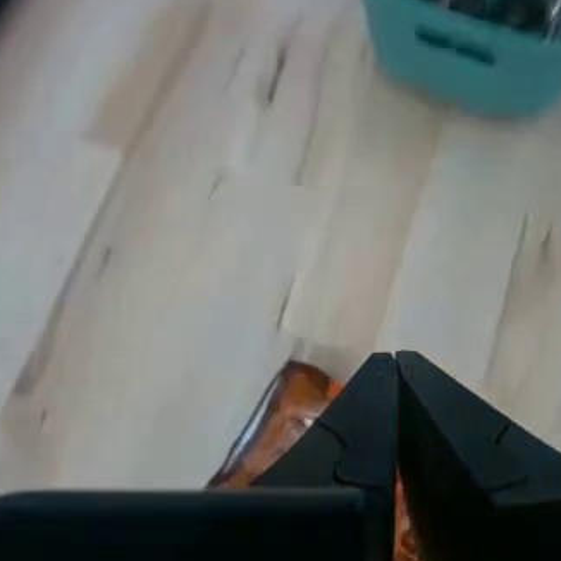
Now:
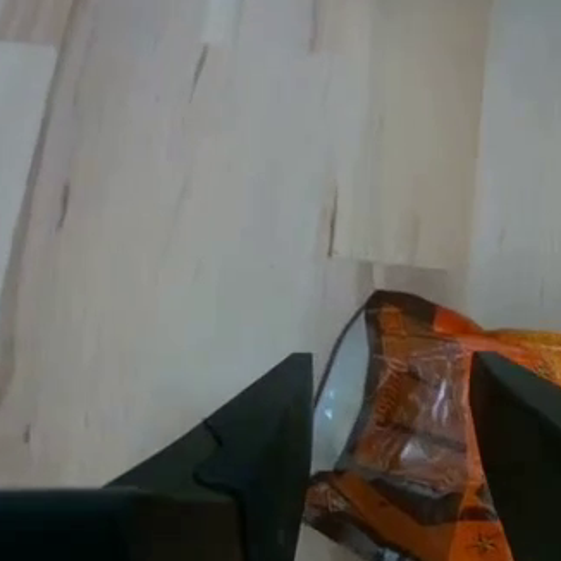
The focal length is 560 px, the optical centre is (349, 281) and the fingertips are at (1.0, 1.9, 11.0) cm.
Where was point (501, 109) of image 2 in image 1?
[420, 246]
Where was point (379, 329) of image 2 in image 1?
[285, 388]
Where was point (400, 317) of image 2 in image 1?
[306, 382]
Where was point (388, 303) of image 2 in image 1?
[300, 371]
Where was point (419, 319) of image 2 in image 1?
[316, 386]
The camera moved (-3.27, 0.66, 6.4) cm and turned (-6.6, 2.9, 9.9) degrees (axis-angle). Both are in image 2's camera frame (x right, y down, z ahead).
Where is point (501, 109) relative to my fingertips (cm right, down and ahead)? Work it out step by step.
Match in image 1: (420, 246)
Lens distortion: small
Corrected for the turn = (420, 246) rotated by (6.6, -2.9, -9.9) degrees = (380, 172)
Disparity in x = 380 - 501 = -121 px
Pixels from centre = 380 - 349 = 31 px
Depth = (focal length × move right - pixels from centre × move ahead) / disparity = (560 × (-3.27) - 31 × 6.4) / (-121) = (-1831.2 - 198.4) / (-121) = -2029.6 / (-121) = 16.8 cm
Right of the camera = (x - centre x) × depth / focal length = (501 - 349) × 16.8 / 560 = 4.6 cm
Down from the camera = (y - centre y) × depth / focal length = (109 - 281) × 16.8 / 560 = -5.2 cm
From the fingertips = (right, down, depth) - fingertips = (4.6, -5.2, 16.8) - (1.0, 1.9, 11.0) = (3.6, -7.1, 5.8) cm
Would the fingertips close on that exact spot? no
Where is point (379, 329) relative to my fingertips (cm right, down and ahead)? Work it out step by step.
Match in image 1: (285, 388)
Lens distortion: small
Corrected for the turn = (285, 388) rotated by (6.6, -2.9, -9.9) degrees = (271, 335)
Disparity in x = 271 - 379 = -108 px
Pixels from centre = 271 - 349 = -78 px
Depth = (focal length × move right - pixels from centre × move ahead) / disparity = (560 × (-3.27) - (-78) × 6.4) / (-108) = (-1831.2 - (-499.2)) / (-108) = -1332 / (-108) = 12.3 cm
Right of the camera = (x - centre x) × depth / focal length = (379 - 349) × 12.3 / 560 = 0.7 cm
Down from the camera = (y - centre y) × depth / focal length = (329 - 281) × 12.3 / 560 = 1.1 cm
From the fingertips = (right, down, depth) - fingertips = (0.7, 1.1, 12.3) - (1.0, 1.9, 11.0) = (-0.3, -0.8, 1.3) cm
Would the fingertips close on that exact spot? no
